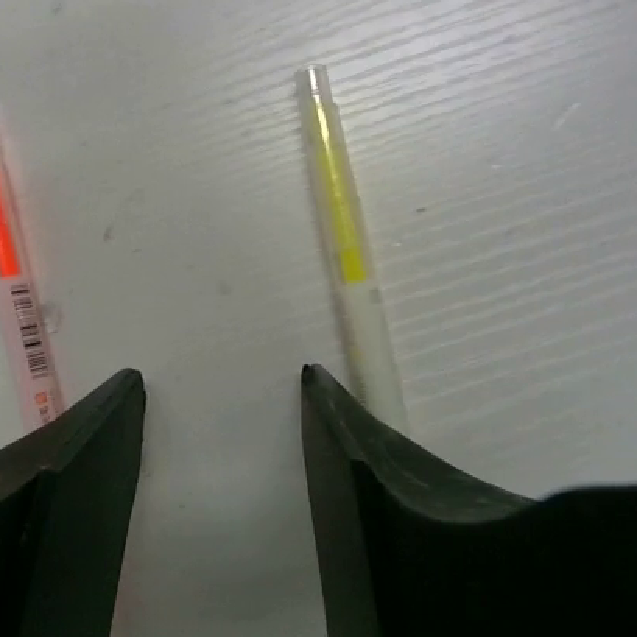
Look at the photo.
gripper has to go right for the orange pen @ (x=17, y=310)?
no
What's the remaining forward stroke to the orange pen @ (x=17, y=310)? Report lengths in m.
0.021 m
